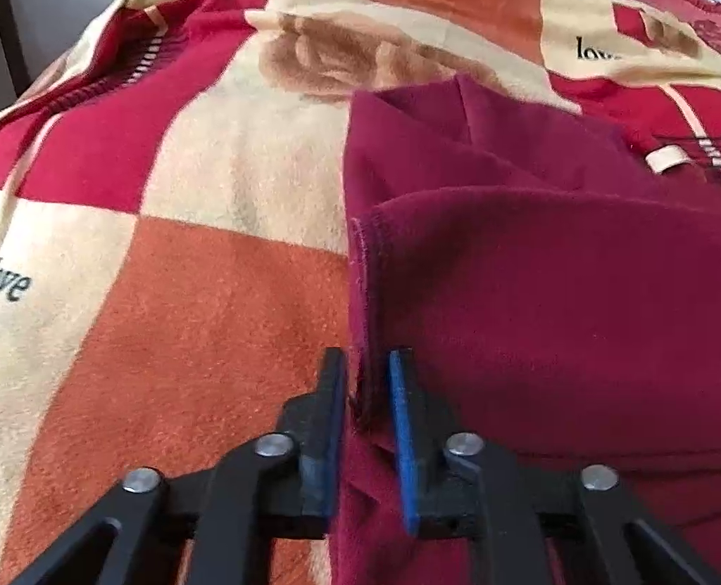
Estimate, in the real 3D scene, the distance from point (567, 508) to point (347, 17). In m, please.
0.321 m.

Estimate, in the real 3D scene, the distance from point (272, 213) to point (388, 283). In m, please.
0.073 m.

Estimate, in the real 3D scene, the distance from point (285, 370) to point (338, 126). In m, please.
0.115 m.

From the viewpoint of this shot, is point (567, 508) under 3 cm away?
No.

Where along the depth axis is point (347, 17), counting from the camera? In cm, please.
27.2 cm.

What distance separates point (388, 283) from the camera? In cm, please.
13.7 cm.

